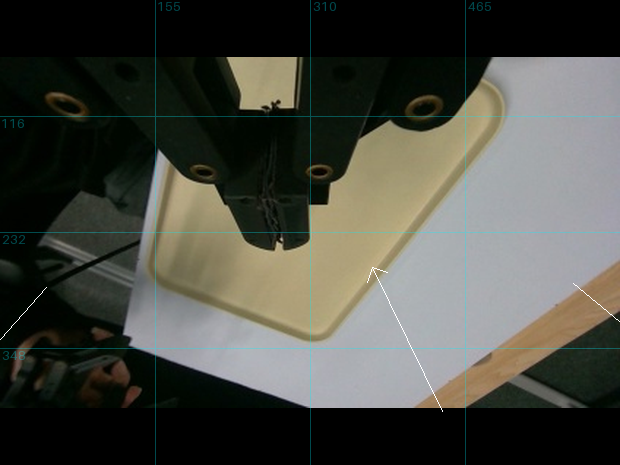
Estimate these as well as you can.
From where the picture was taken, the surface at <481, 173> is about 30.8 centimetres away.
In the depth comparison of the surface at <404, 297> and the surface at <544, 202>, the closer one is the surface at <544, 202>.
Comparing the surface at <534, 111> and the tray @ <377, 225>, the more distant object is the tray @ <377, 225>.
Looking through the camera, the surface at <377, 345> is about 47.1 centimetres away.
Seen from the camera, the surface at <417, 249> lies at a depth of 36.6 centimetres.
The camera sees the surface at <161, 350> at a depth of 53.0 centimetres.
